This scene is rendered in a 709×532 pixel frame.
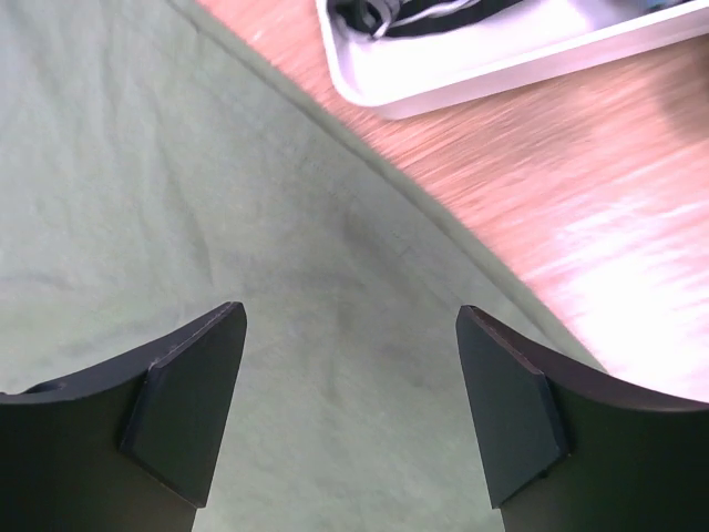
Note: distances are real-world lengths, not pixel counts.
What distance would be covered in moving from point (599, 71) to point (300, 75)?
13.4 cm

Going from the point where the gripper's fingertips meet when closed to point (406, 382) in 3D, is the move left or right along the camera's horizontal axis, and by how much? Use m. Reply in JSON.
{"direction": "right", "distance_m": 0.027}

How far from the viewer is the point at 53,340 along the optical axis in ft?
0.854

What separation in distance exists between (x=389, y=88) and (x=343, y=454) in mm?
173

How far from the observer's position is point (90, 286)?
25.1 cm

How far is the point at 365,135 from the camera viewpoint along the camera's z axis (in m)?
0.207

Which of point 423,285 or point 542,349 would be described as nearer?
point 542,349

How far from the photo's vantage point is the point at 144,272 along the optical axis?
24.1 centimetres

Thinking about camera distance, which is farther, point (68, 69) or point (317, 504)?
point (68, 69)

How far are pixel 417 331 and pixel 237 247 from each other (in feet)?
0.333

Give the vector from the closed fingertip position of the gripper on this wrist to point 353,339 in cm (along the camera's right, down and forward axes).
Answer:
(0.2, 1.8, 6.3)

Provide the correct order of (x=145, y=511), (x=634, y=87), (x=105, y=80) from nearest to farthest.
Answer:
(x=145, y=511) → (x=634, y=87) → (x=105, y=80)

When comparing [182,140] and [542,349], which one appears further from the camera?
[182,140]

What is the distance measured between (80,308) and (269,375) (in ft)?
0.411

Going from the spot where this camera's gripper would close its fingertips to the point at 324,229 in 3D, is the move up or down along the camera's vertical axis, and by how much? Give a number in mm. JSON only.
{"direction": "up", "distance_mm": 35}

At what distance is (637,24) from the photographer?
13.5 centimetres

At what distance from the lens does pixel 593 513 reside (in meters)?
0.071

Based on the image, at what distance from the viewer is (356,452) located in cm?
21.5

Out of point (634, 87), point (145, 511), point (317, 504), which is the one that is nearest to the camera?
point (145, 511)

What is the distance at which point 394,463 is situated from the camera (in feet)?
0.691

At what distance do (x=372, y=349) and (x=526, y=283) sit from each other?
7.8 centimetres

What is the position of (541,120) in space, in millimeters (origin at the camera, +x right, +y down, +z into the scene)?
(80, -63, 187)

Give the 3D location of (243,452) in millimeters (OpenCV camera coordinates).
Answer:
(-61, 100, 231)

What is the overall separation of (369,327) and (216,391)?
0.099 meters

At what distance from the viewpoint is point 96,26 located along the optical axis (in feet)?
0.794

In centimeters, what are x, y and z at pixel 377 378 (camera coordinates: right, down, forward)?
(1.0, 5.5, 21.1)

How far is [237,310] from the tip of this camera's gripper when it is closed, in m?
0.037
